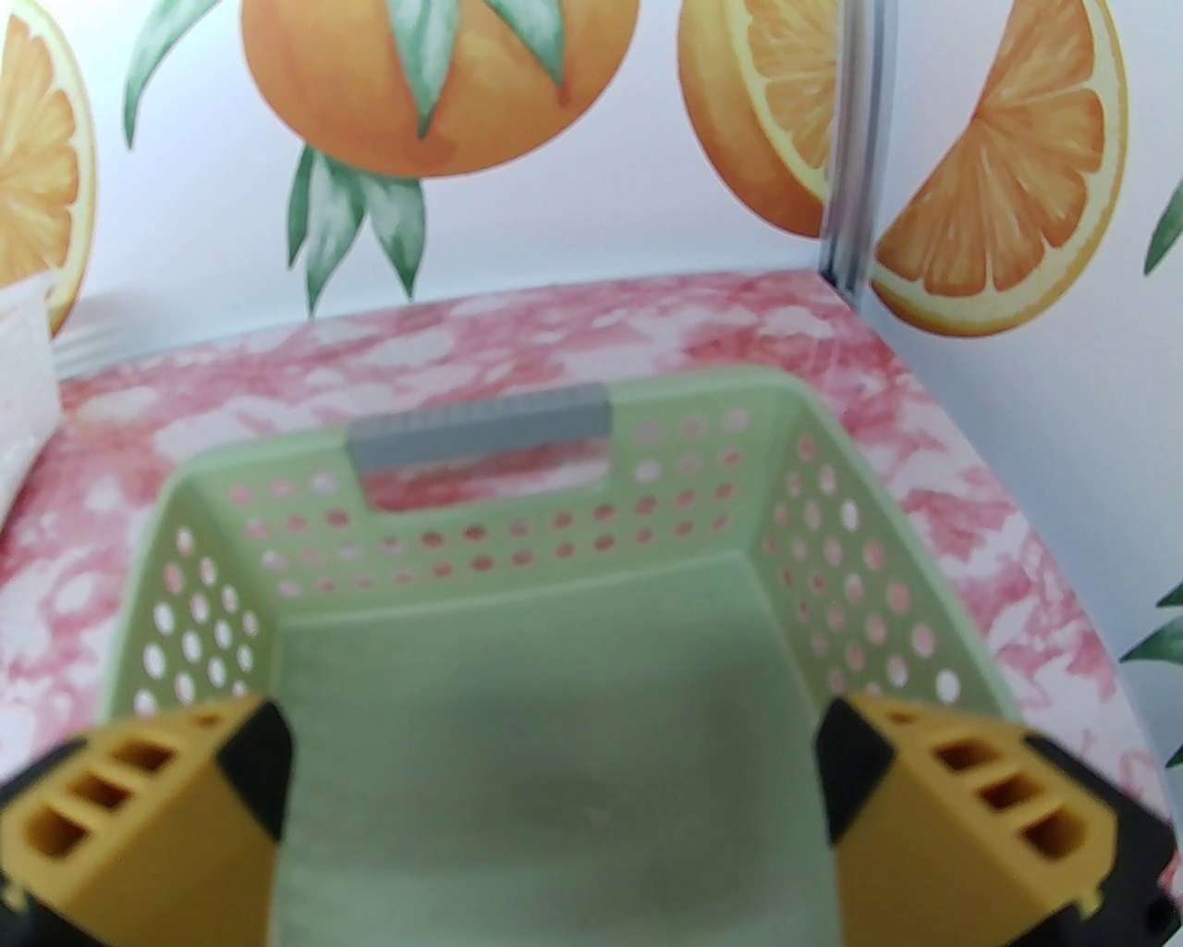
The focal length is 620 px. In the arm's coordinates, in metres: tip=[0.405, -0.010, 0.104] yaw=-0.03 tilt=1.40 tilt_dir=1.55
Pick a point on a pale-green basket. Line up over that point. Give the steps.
Pale-green basket: at (702, 388)
Spot straight below the gripper: (578, 871)
Offset right in the picture ≈ 0.042 m
Offset up in the picture ≈ 0.116 m
Picture right, in the arm's axes = (cos(yaw), sin(yaw)) = (cos(-0.03), sin(-0.03)) = (1.000, -0.030)
Picture up, in the arm's axes = (-sin(yaw), cos(yaw)) = (0.030, 1.000)
Move = offset right · picture right + offset up · picture up = 0.042 · (1.000, -0.030) + 0.116 · (0.030, 1.000) = (0.045, 0.115) m
Target = tip + move = (0.405, -0.010) + (0.045, 0.115) = (0.450, 0.105) m
Distance to move = √(0.045² + 0.115²) = 0.123 m
Lined up before the move (within 0.02 m)? 0.123 ≥ 0.02, so no
